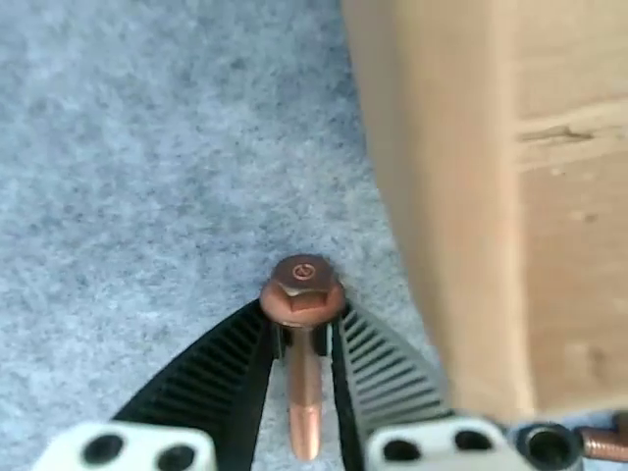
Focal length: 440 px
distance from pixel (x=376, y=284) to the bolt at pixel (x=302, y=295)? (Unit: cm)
2.0 cm
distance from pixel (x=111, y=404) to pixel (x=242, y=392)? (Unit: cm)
6.7 cm
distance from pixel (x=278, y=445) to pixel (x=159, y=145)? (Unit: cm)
10.5 cm
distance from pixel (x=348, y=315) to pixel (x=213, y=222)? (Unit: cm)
4.0 cm
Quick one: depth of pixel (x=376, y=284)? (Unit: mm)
113 mm
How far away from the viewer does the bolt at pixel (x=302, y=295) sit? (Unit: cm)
10.6 cm
